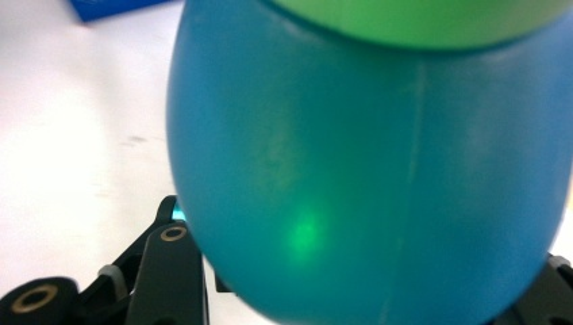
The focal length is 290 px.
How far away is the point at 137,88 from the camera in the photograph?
28.6 centimetres

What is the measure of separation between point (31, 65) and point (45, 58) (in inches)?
0.54

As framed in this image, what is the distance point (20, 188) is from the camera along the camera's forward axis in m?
0.23

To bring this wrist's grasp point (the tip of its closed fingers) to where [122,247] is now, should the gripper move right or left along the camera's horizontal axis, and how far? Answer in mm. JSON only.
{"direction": "left", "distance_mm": 131}

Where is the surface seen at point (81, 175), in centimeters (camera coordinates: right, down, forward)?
(-17.0, 1.1, 24.3)

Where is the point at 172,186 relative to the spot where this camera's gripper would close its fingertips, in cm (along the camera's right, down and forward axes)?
(-10.3, 1.3, 13.0)

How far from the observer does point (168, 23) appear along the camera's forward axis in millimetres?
330

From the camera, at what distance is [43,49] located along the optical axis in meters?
0.30

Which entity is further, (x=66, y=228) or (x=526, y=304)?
(x=66, y=228)

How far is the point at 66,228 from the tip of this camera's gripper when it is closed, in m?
0.21

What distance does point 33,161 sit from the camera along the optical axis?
0.25 meters

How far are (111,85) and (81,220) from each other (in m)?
0.14

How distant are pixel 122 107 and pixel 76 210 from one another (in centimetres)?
10.1

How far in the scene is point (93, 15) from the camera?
0.33 m

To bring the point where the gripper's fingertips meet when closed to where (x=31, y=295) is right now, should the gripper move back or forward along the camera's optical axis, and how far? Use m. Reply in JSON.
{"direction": "back", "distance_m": 0.053}

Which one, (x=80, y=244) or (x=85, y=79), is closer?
(x=80, y=244)

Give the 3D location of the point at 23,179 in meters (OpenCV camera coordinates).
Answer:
(-0.215, 0.014, 0.239)

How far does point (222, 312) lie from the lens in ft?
0.66

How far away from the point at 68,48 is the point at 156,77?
0.10 metres

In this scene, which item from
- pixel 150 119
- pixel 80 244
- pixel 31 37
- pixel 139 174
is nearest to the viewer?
pixel 80 244

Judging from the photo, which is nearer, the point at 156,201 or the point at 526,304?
the point at 526,304

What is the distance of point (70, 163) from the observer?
24.8 centimetres

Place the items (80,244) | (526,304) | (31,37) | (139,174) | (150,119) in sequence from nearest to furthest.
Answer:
(526,304) → (80,244) → (139,174) → (150,119) → (31,37)

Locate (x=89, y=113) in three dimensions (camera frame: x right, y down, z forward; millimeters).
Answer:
(-182, -46, 271)

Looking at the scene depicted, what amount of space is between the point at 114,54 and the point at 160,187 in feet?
0.55

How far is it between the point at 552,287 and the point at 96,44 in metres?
0.39

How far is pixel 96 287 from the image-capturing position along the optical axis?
0.07 meters
